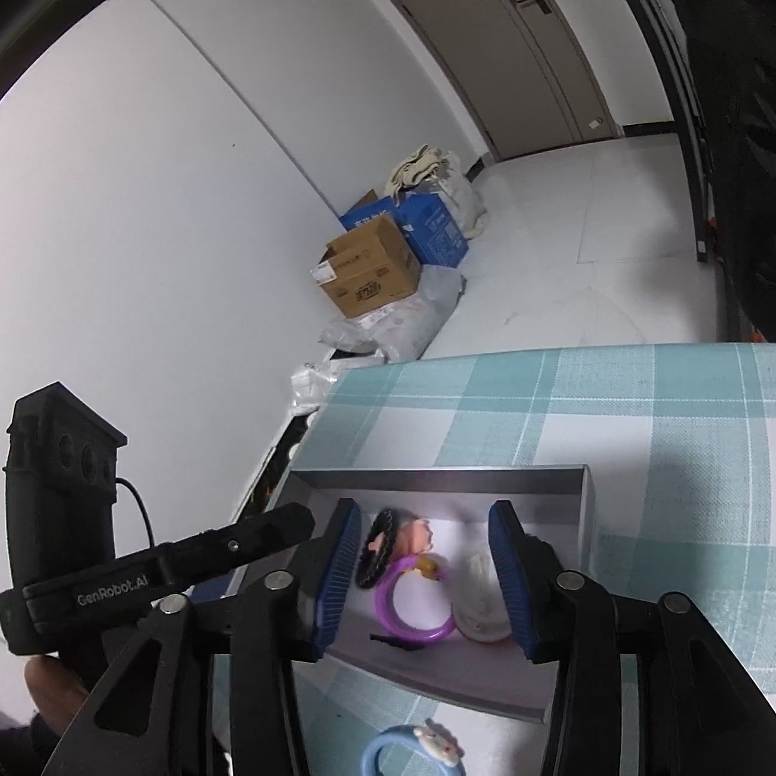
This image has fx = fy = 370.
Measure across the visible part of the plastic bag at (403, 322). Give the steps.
Physical size ≈ 40.4 cm
Endpoints: (353, 352), (463, 287)
Size in pixels = √((463 - 353)² + (352 - 287)²) = 128 px
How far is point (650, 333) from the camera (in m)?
0.703
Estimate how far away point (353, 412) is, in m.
0.332
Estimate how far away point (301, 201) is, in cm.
103.3
